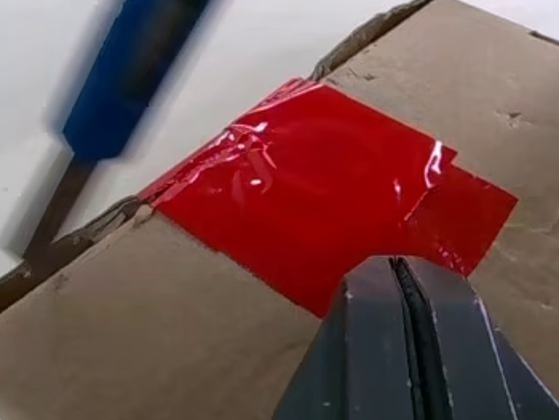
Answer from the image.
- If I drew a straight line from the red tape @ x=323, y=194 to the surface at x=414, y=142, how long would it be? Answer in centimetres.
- About 2.3 cm.
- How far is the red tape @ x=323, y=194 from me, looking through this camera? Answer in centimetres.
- About 11.6 cm.
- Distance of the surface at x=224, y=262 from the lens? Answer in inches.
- About 4.2 in.
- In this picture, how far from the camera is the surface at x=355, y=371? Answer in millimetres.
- About 64 mm.
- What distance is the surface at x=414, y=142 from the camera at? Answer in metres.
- About 0.125 m.
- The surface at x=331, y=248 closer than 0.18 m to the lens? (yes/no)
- Yes.
